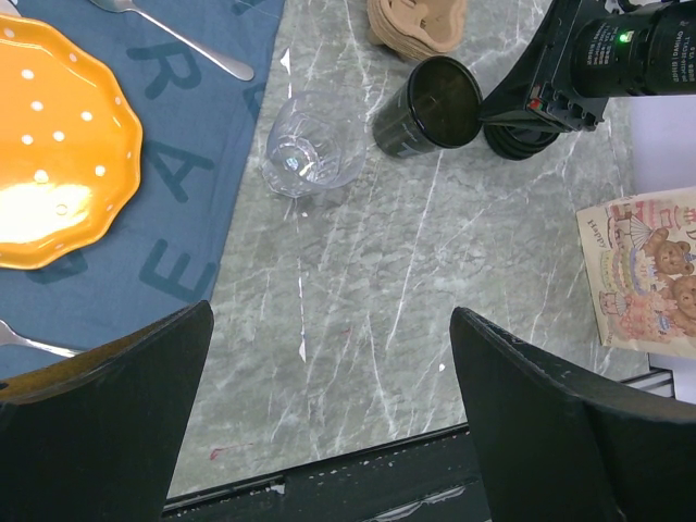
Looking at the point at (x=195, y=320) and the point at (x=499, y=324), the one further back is the point at (x=499, y=324).
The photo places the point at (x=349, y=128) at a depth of 47.3cm.
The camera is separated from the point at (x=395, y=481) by 47.4cm.
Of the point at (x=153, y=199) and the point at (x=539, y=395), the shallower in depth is the point at (x=539, y=395).
